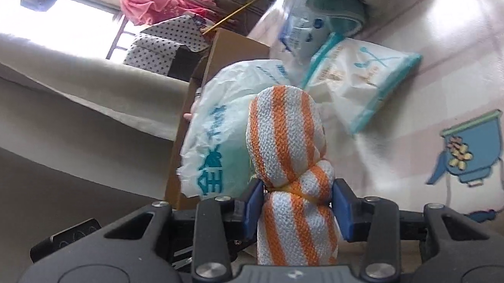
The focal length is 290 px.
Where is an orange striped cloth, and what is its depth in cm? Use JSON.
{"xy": [286, 138], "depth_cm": 13.3}
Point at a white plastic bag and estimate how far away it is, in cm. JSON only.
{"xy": [215, 166], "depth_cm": 29.7}
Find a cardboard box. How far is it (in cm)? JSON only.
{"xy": [230, 48], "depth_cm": 54.4}
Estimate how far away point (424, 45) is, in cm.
23.6
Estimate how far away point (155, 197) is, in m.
1.063
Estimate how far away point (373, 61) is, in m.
0.257
